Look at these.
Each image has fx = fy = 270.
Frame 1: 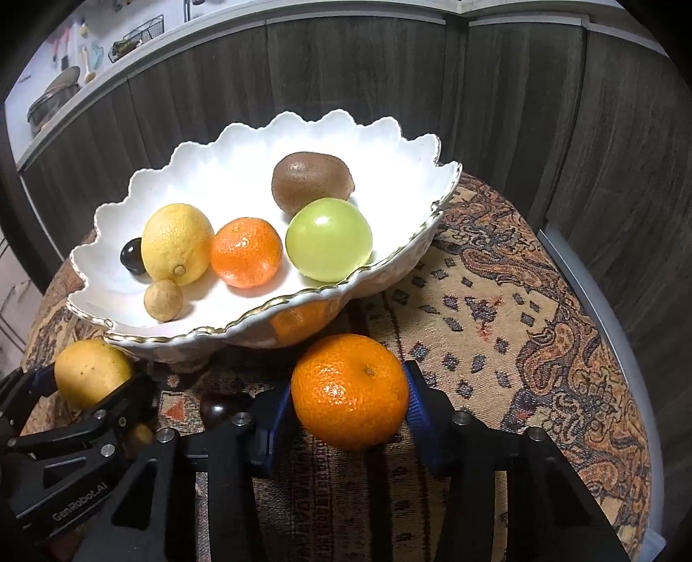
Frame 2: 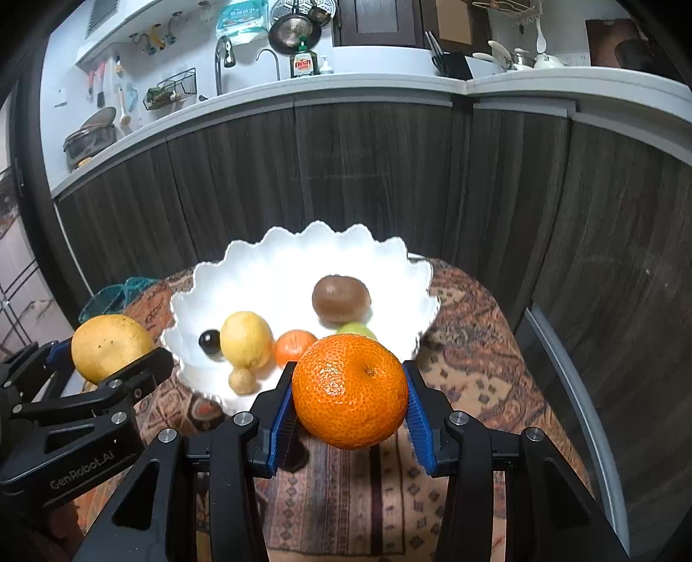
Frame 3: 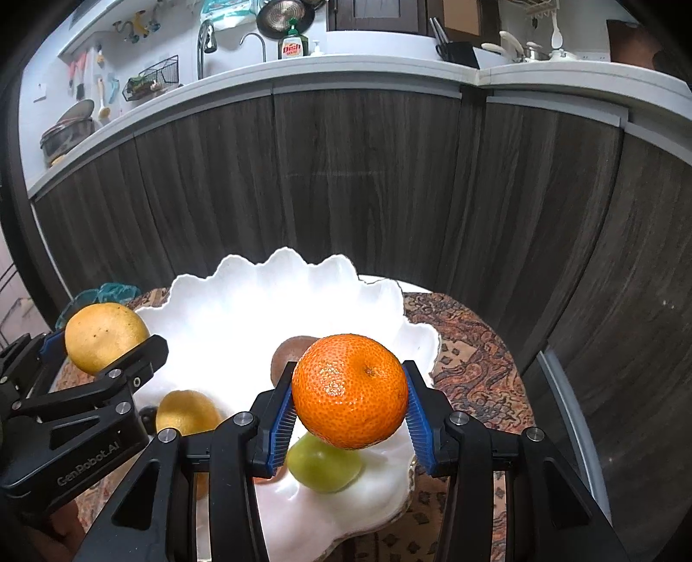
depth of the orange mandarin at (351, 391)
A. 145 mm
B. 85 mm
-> B.
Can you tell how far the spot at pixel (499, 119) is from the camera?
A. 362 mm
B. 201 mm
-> A.
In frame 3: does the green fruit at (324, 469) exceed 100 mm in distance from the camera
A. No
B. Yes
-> B.
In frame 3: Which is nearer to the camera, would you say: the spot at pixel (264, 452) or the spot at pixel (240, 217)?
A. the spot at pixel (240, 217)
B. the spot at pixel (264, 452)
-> B.
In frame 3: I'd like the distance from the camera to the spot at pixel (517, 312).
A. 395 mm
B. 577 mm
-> A.
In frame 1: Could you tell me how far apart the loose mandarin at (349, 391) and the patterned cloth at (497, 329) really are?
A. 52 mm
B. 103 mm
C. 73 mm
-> B.
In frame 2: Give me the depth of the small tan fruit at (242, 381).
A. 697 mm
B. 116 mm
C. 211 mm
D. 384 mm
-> C.
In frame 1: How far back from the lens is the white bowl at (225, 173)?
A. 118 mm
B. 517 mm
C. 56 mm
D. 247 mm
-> D.
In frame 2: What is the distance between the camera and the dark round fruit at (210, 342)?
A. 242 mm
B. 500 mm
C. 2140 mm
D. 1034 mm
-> A.
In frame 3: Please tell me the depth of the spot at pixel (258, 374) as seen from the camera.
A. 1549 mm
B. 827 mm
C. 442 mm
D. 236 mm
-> D.
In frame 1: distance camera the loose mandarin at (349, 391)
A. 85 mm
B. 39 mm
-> A.
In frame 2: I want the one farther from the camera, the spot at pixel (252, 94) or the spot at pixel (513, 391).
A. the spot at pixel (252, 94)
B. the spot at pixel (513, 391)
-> A.
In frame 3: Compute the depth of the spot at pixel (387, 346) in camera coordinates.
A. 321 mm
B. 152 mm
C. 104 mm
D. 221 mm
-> D.
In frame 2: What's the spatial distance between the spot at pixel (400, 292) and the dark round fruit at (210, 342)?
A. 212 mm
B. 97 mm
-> A.
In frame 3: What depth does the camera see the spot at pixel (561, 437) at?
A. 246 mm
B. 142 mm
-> A.
